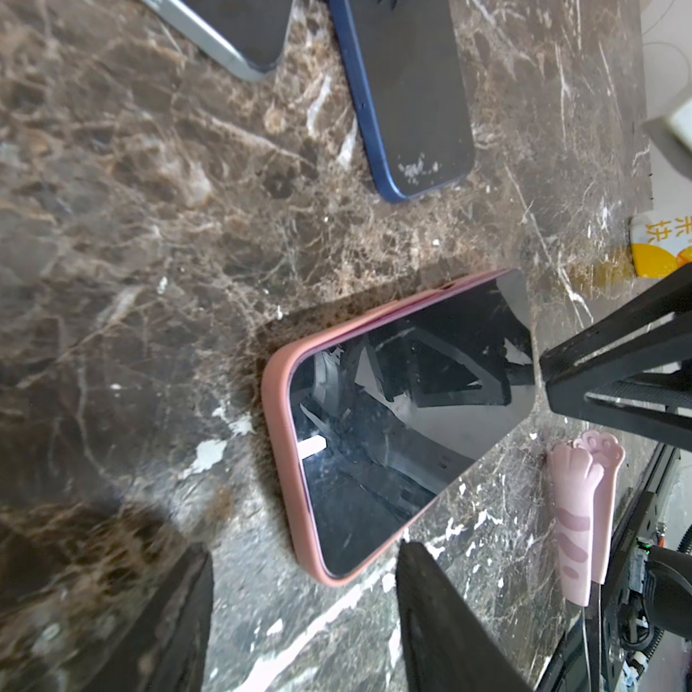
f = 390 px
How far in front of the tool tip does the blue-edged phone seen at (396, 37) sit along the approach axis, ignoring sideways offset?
11.9cm

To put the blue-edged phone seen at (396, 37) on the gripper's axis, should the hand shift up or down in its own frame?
up

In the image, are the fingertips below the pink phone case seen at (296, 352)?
yes

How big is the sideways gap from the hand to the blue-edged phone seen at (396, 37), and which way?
3.7cm right

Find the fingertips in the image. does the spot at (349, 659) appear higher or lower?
lower

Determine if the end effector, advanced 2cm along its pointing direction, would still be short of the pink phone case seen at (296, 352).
yes

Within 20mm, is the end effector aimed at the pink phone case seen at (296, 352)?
no

